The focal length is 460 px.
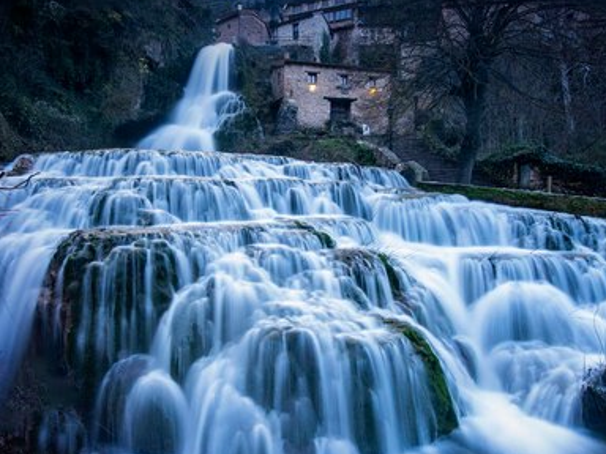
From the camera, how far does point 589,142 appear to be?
27558 millimetres

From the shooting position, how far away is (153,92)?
26.2 meters

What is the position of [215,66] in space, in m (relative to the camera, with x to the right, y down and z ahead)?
(-5.72, -10.59, 31.02)

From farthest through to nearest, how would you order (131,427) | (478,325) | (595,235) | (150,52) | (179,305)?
(150,52) > (595,235) > (478,325) > (179,305) > (131,427)

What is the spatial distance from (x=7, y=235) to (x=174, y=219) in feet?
10.3

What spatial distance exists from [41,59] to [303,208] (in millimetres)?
14309

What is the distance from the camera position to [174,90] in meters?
28.2

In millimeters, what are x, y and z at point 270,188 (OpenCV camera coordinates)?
(-856, -1053, 12662)

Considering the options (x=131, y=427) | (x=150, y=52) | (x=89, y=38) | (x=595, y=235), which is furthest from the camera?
(x=150, y=52)

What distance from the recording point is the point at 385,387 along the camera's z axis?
564 centimetres

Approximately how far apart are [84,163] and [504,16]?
1378 cm

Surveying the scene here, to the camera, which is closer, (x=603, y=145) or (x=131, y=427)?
(x=131, y=427)

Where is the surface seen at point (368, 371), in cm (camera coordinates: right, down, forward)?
(83, 180, 565)

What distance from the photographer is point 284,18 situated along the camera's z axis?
1882 inches

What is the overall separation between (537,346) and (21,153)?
46.6 feet

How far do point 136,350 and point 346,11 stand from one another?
1839 inches

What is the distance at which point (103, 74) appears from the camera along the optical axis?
22757mm

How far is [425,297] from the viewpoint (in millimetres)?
7899

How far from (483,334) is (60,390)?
643 cm

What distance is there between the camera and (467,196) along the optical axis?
47.3 feet

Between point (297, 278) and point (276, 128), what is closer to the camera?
point (297, 278)

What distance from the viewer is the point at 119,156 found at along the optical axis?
548 inches

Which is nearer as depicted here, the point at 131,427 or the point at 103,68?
the point at 131,427
